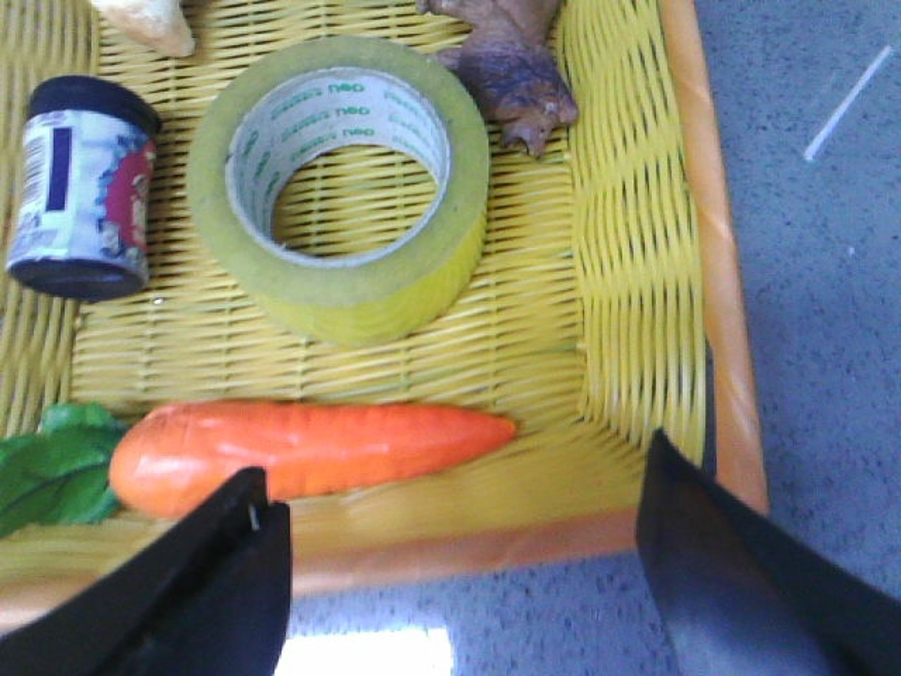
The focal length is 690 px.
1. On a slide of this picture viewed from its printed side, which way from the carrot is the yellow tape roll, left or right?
right
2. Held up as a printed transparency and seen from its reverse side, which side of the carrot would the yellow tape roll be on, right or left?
left
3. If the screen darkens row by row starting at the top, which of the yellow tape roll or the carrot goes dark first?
the yellow tape roll
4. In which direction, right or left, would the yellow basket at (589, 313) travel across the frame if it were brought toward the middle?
left
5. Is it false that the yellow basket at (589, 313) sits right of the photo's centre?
no
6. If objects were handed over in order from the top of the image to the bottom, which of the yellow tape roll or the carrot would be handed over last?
the carrot
